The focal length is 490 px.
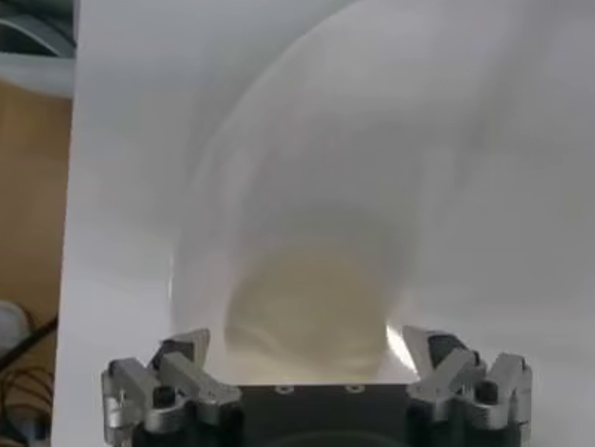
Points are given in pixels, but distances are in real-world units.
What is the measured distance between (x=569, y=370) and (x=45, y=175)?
1.063 m

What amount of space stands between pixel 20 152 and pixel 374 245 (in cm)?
103.6

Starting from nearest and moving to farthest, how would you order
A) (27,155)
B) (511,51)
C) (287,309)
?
(511,51), (287,309), (27,155)

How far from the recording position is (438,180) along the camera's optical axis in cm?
23.6

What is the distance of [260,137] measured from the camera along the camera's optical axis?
0.232m

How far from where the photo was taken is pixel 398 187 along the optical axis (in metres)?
0.239

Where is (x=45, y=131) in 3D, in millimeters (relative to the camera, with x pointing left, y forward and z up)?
(539, 1027, 196)

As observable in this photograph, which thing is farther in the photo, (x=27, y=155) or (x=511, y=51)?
(x=27, y=155)

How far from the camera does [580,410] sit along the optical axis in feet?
0.792

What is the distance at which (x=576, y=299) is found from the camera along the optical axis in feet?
0.774

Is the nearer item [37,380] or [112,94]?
[112,94]

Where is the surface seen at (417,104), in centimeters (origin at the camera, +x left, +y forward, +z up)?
(-5.6, 22.9, 5.5)

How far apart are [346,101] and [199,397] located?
0.146 meters

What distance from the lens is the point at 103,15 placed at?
0.253 metres

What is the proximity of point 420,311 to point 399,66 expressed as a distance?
11.9cm

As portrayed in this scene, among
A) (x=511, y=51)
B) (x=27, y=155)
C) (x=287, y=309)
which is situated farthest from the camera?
(x=27, y=155)

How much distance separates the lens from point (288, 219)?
244 mm

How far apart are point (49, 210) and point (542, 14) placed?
1056mm

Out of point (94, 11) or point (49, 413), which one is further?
point (49, 413)

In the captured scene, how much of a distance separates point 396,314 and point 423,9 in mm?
143

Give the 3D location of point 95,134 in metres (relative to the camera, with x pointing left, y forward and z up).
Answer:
(0.109, 0.260, 0.048)

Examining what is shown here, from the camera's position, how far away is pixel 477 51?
220 millimetres

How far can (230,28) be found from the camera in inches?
9.70
